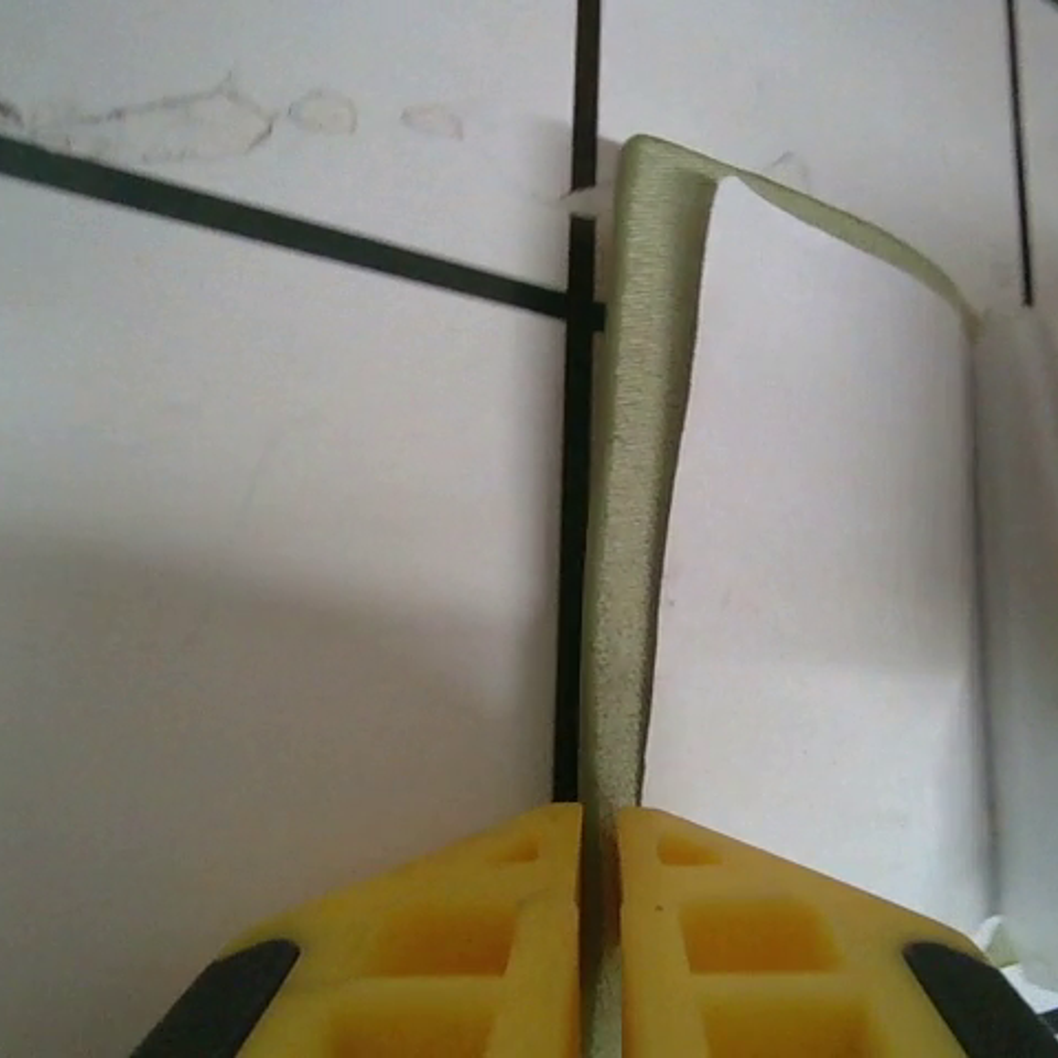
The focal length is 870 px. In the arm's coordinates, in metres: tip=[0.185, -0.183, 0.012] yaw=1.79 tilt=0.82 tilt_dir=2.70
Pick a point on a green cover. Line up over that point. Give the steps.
Green cover: at (666, 181)
Where the gripper would land: (562, 841)
Offset right in the picture ~ 0.014 m
Offset up in the picture ~ 0.084 m
Picture right, in the arm's axes = (cos(yaw), sin(yaw)) = (cos(1.79), sin(1.79)) = (-0.217, 0.976)
Picture up, in the arm's axes = (-sin(yaw), cos(yaw)) = (-0.976, -0.217)
Move = offset right * picture right + offset up * picture up = 0.014 * (-0.217, 0.976) + 0.084 * (-0.976, -0.217) = (-0.085, -0.005) m
Target = tip + move = (0.185, -0.183) + (-0.085, -0.005) = (0.100, -0.188) m
Length of the move = sqrt((-0.085)**2 + (-0.005)**2) = 0.085 m
Lined up before moving (within 0.02 m)? 0.085 >= 0.02, so no
